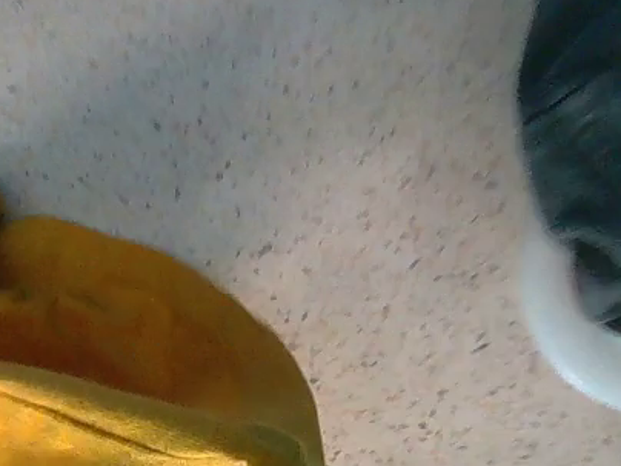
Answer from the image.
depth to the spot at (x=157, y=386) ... 25.6 cm
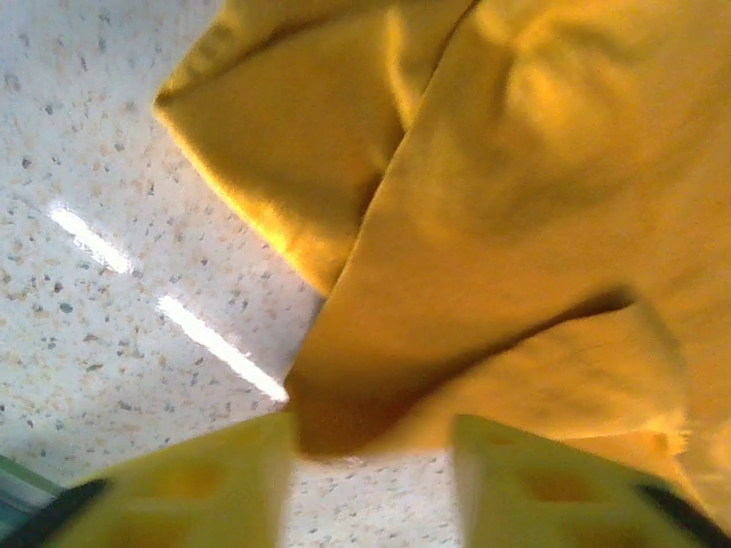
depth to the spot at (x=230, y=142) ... 12.9 cm
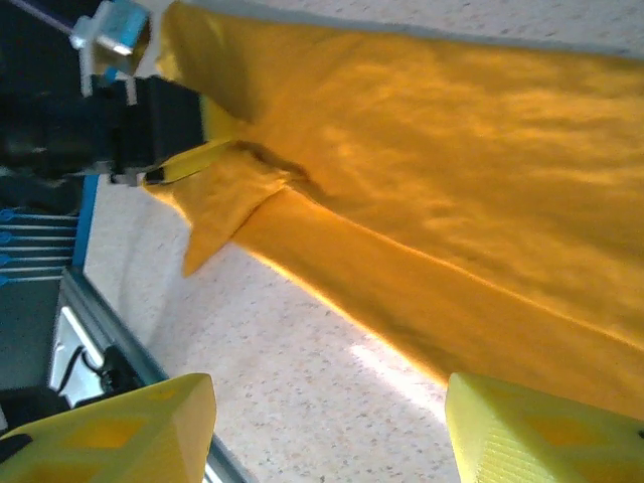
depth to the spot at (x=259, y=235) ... 34.1 cm
